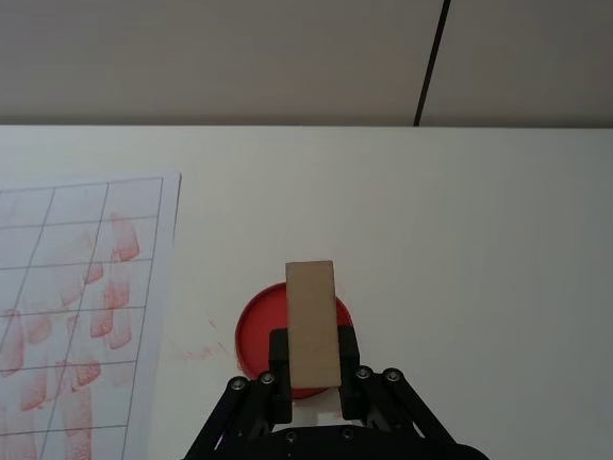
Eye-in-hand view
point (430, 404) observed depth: 8.9 in
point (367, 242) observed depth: 11.0 in
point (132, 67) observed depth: 11.8 in
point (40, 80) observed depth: 12.3 in
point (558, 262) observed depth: 10.7 in
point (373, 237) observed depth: 11.0 in
